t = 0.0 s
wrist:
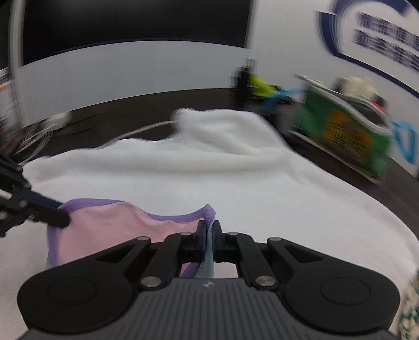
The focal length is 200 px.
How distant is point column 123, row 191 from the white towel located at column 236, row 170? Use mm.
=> 168 millimeters
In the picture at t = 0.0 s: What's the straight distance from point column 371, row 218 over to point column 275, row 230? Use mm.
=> 199 millimeters
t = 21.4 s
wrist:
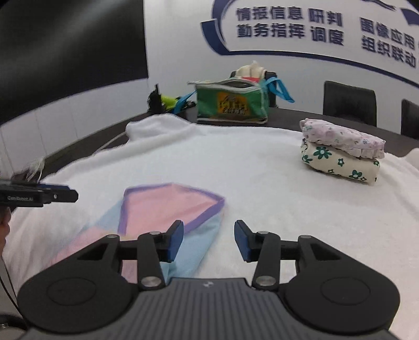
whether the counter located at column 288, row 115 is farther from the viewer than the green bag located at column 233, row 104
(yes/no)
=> Yes
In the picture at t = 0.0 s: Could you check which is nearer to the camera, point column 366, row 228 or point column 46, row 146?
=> Point column 366, row 228
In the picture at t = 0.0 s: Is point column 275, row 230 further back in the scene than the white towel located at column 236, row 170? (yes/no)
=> No
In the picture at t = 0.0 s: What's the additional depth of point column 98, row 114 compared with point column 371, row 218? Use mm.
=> 223 millimeters
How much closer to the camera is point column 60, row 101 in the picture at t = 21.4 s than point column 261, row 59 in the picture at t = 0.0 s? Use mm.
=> 804 millimeters
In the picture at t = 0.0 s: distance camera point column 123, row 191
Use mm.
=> 247 millimeters
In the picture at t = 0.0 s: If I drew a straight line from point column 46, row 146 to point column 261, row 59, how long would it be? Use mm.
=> 2632 millimeters
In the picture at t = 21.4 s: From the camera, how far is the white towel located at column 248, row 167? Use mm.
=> 385 millimeters
